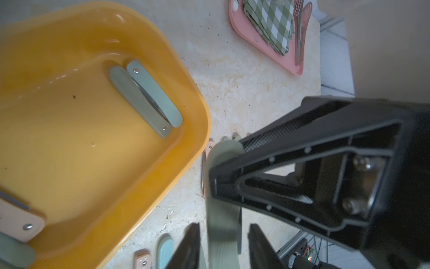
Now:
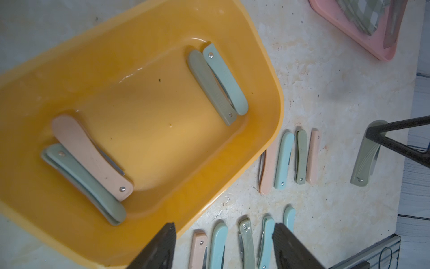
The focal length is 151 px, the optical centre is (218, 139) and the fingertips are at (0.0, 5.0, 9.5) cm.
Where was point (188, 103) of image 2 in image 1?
[114, 119]
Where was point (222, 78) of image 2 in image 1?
[151, 93]
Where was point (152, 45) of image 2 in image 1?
[57, 60]
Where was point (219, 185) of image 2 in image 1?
[151, 200]
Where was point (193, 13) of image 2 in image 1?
[105, 30]
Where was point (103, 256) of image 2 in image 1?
out of view
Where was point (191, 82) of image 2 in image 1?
[115, 98]
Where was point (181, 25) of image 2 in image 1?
[93, 41]
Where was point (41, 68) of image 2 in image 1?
out of view
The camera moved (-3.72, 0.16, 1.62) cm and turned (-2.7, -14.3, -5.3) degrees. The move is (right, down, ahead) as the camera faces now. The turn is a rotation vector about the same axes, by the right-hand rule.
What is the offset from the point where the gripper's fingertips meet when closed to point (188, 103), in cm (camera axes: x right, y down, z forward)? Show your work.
Match in image 1: (114, 119)
Lens distortion: small
With the camera's turn undone = (114, 119) rotated by (2.7, 14.3, 5.3) degrees = (164, 108)
Shift in x = 164 - 188 = -24 px
Pixels from centre = 164 - 218 = -54 px
Depth = (focal length * move right - pixels from centre * move ahead) / shift = (151 * (-3.72) - (-54) * 1.62) / (-24) = (-561.72 - (-87.48)) / (-24) = -474.24 / (-24) = 19.8 cm
Right of the camera ≈ -4.0 cm
Down from the camera ≈ -4.5 cm
Offset = (right, down, depth) - fingertips = (-4.0, -4.5, 19.8) - (0.0, 5.0, 9.5) = (-4.0, -9.5, 10.3) cm
Between the fingers? no
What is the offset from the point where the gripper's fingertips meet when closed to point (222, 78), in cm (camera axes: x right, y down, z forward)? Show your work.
Match in image 1: (151, 93)
Lens distortion: small
With the camera's turn undone = (151, 93) rotated by (2.7, 14.3, 5.3) degrees = (196, 85)
Shift in x = 196 - 222 = -26 px
Pixels from centre = 196 - 218 = -22 px
Depth = (focal length * move right - pixels from centre * move ahead) / shift = (151 * (-3.72) - (-22) * 1.62) / (-26) = (-561.72 - (-35.64)) / (-26) = -526.08 / (-26) = 20.2 cm
Right of the camera ≈ 0.6 cm
Down from the camera ≈ -7.7 cm
Offset = (right, down, depth) - fingertips = (0.6, -7.7, 20.2) - (0.0, 5.0, 9.5) = (0.6, -12.7, 10.7) cm
Between the fingers? no
